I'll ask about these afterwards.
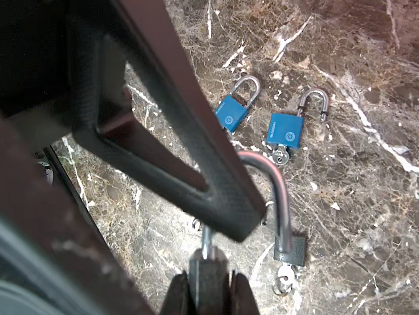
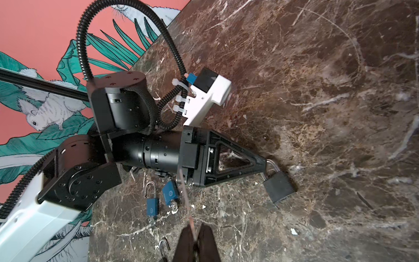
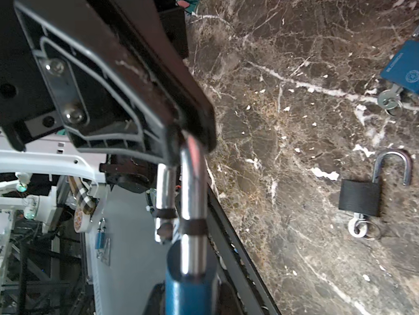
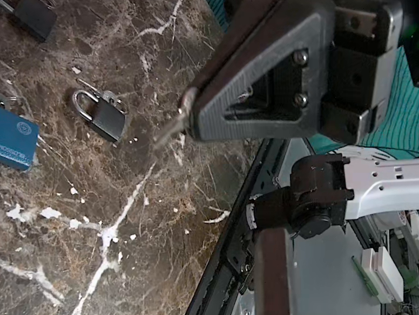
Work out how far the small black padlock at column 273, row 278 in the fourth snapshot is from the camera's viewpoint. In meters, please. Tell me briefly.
Estimated at 0.098 m.

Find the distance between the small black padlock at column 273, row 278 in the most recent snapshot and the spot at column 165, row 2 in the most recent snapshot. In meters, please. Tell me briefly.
Estimated: 0.509 m.

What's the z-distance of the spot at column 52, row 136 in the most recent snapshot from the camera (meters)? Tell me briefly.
It's 0.349 m away.

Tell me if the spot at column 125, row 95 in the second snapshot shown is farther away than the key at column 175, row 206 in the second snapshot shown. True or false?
False.

